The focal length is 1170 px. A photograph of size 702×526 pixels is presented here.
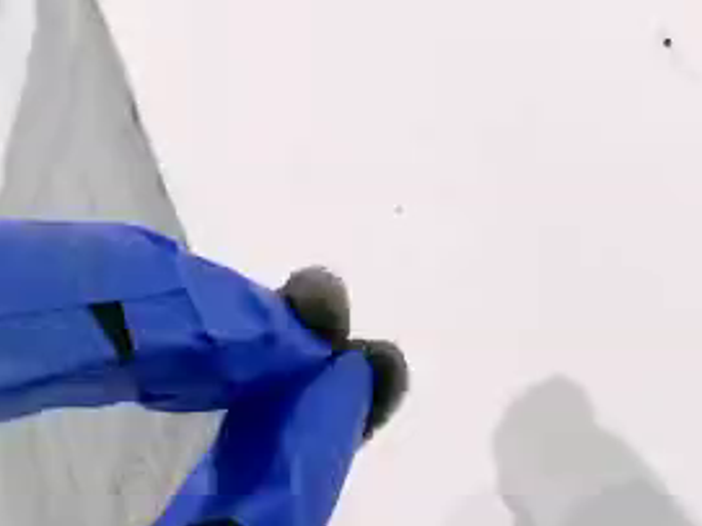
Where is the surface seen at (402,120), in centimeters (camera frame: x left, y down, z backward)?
(-0.9, -2.4, -19.2)

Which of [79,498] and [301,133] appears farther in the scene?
[79,498]

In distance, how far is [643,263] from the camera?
0.137m

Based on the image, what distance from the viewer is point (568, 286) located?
14.9 centimetres

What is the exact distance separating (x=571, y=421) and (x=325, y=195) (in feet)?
0.273

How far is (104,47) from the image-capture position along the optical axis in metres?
0.361

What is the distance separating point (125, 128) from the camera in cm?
33.2

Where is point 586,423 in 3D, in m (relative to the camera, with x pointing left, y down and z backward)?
(-0.029, 0.020, -0.143)

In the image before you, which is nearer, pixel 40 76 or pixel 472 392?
pixel 472 392

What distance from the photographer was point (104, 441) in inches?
11.93

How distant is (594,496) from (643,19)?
0.058 m

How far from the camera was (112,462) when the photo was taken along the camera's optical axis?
0.974 ft

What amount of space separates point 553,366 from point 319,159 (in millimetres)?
82

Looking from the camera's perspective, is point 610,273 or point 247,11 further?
point 247,11

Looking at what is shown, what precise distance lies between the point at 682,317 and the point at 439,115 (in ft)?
0.209

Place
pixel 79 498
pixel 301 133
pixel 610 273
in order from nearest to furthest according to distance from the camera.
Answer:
pixel 610 273
pixel 301 133
pixel 79 498

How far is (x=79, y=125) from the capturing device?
379mm

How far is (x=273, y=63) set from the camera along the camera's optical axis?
243 mm

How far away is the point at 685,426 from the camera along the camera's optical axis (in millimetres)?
128

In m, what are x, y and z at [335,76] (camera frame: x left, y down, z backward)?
(0.003, -0.034, -0.216)

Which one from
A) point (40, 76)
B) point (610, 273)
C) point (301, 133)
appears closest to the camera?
point (610, 273)

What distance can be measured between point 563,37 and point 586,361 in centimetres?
4.4

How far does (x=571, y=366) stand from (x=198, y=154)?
15.1cm
